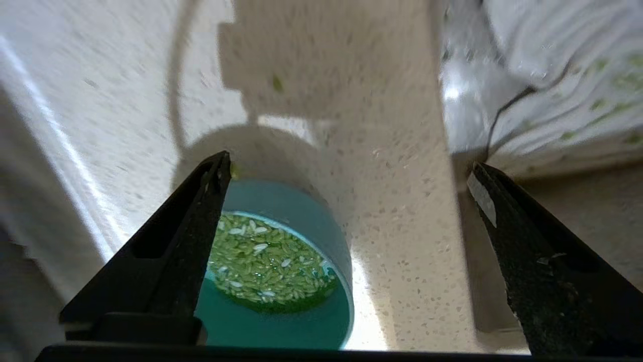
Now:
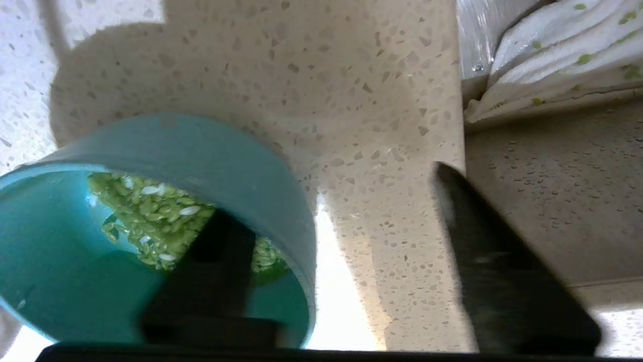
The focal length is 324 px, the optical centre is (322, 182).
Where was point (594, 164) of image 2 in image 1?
[583, 222]
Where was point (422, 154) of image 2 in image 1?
[427, 209]
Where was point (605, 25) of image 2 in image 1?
[579, 109]
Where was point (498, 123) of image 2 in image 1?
hidden
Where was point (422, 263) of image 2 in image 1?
[432, 296]
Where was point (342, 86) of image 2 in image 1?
[372, 164]
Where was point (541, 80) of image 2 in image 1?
[533, 151]
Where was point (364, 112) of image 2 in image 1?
[386, 180]
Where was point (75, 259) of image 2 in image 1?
hidden
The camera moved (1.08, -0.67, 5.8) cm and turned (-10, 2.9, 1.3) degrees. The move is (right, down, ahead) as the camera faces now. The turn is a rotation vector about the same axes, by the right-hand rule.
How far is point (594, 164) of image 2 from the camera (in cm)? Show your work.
In image 1: (583, 222)
Lens distortion: small
With the camera's turn undone = (583, 222) rotated by (10, -2.9, -1.3) degrees = (556, 159)
Parallax in x = 556 - 594 = -38 px
Pixels from centre = 556 - 322 = 234 px
Depth = (focal length · move right - pixels from centre · move ahead) / parallax = (324 · 1.08 - 234 · 5.8) / (-38) = (349.92 - 1357.2) / (-38) = -1007.28 / (-38) = 26.5 cm
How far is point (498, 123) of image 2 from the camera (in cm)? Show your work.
In image 1: hidden, so can't triangulate
Estimated depth ≈ 33.5 cm
